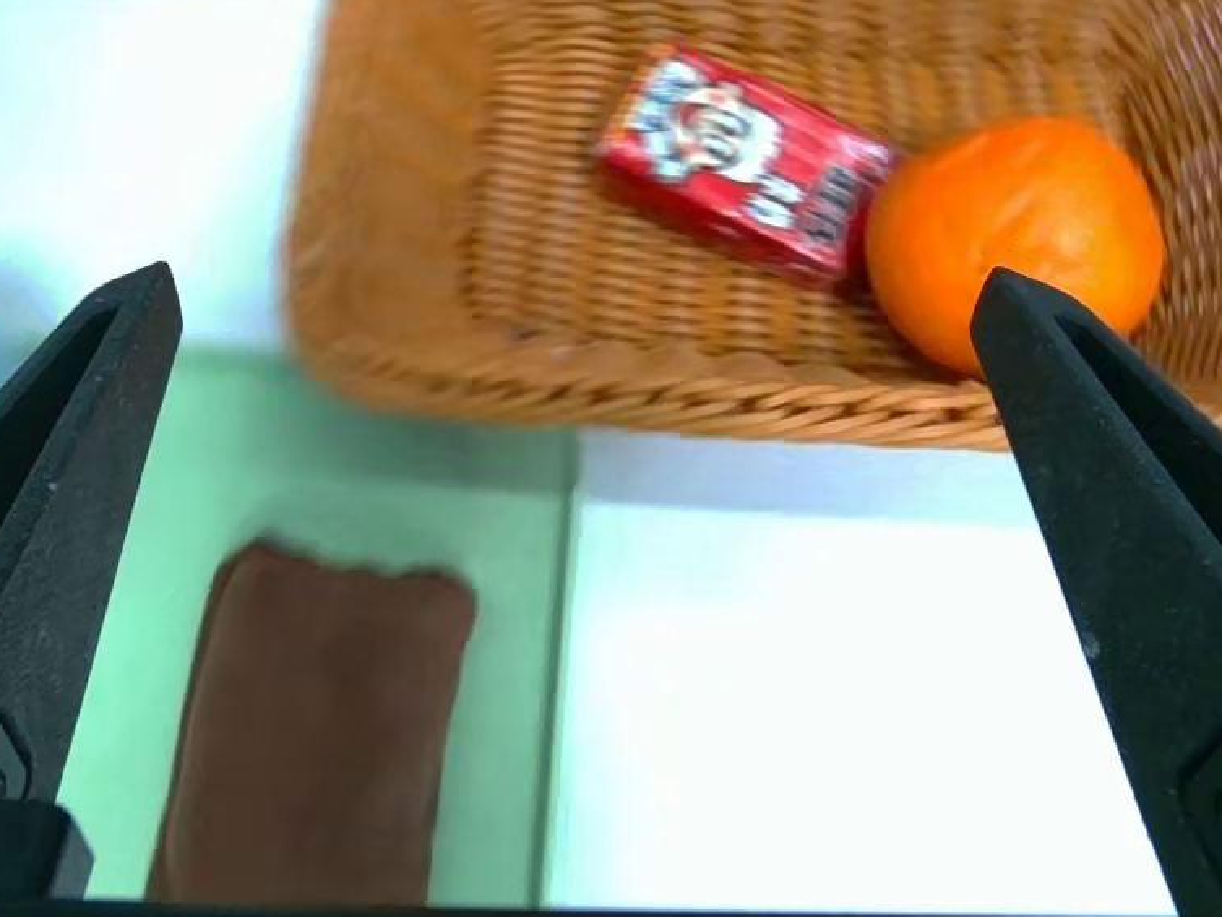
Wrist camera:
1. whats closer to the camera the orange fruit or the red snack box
Looks like the orange fruit.
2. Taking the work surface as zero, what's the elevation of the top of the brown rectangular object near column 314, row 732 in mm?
It reaches 63 mm.
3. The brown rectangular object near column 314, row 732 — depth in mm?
I'd say 290 mm.
